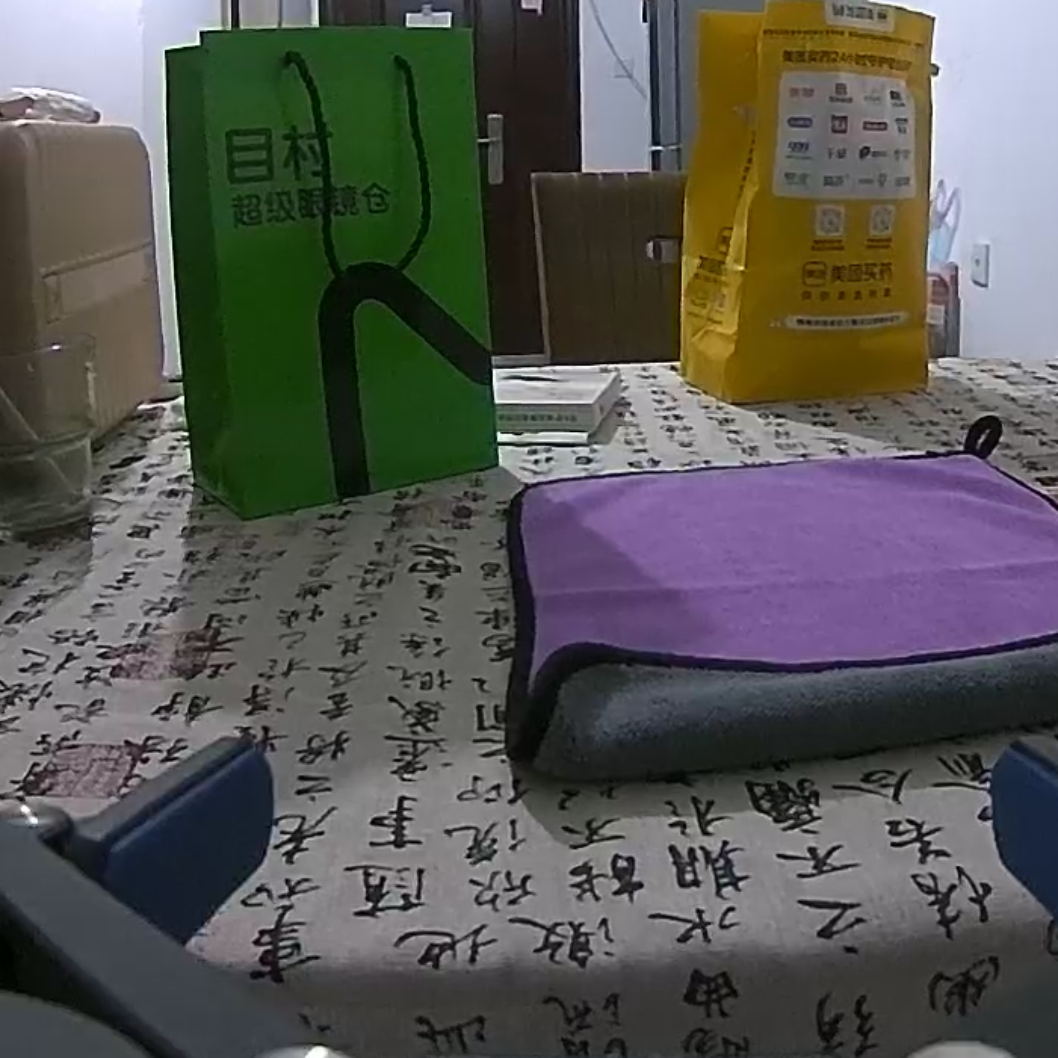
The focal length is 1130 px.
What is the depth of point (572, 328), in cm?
154.5
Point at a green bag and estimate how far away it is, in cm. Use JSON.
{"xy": [327, 189], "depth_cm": 58.2}
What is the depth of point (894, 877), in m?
0.282
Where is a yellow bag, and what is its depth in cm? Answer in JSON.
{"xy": [806, 189], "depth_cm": 79.1}
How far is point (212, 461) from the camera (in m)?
0.613
